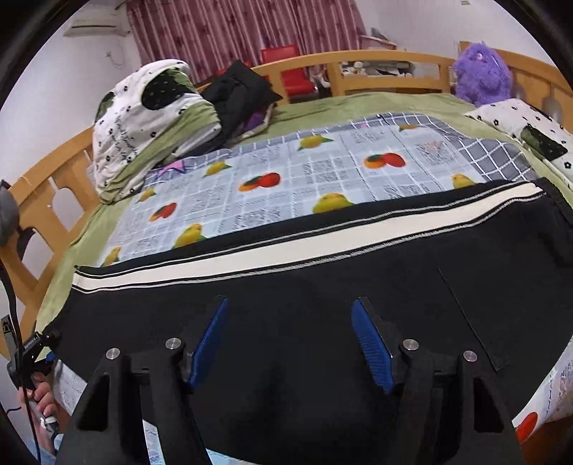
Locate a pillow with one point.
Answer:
(523, 125)

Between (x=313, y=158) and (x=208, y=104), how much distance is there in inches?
19.05

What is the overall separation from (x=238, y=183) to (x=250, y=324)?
0.314m

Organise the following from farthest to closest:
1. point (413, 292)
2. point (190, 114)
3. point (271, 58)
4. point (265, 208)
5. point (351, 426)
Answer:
point (271, 58) > point (190, 114) > point (265, 208) > point (413, 292) > point (351, 426)

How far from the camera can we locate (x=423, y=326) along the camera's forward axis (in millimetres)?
155

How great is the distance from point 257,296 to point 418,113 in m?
0.697

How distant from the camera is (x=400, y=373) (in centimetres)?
6.0

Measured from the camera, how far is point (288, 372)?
0.528 feet

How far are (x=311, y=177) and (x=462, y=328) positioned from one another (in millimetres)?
335

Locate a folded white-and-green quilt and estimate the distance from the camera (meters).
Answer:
[150,118], 0.535 meters

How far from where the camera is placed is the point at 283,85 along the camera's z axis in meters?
0.837

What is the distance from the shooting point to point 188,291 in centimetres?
24.9

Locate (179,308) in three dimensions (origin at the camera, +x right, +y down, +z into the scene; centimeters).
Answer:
(-13.4, 7.8, 23.6)

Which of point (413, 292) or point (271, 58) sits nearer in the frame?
point (413, 292)

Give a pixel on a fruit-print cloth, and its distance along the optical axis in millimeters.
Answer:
[322,168], 399 millimeters

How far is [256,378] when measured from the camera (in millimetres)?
162

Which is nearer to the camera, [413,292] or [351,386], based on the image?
[351,386]

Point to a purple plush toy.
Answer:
(484, 72)

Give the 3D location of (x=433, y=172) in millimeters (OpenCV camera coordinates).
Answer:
(255, -127, 320)

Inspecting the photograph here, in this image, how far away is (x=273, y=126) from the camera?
0.720 metres

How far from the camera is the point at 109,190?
0.669 meters
